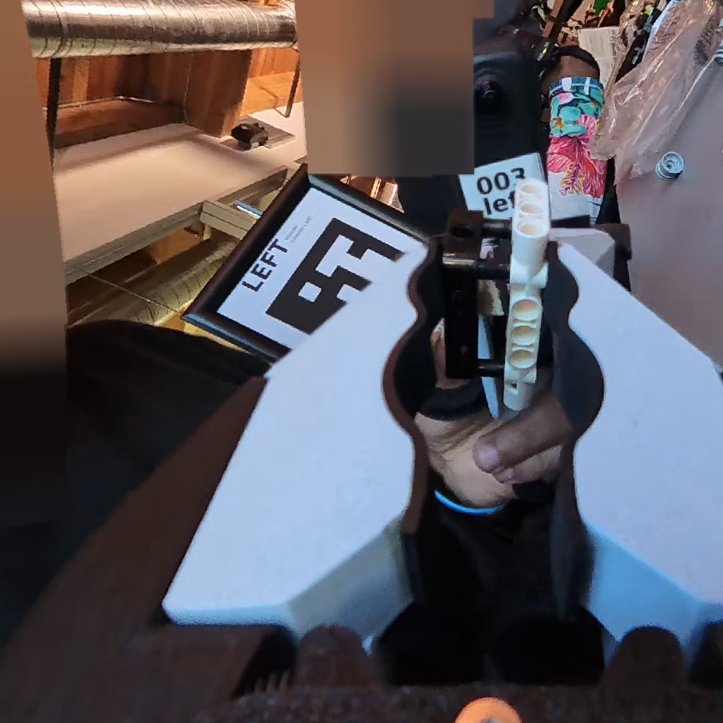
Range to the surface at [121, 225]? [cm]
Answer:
around 325.8 cm
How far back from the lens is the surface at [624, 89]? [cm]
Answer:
around 52.0 cm
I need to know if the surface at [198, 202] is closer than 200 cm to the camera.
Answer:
no
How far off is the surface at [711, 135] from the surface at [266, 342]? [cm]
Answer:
around 49.2 cm
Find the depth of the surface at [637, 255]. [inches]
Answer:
around 17.8 in
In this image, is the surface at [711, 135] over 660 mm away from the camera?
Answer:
no
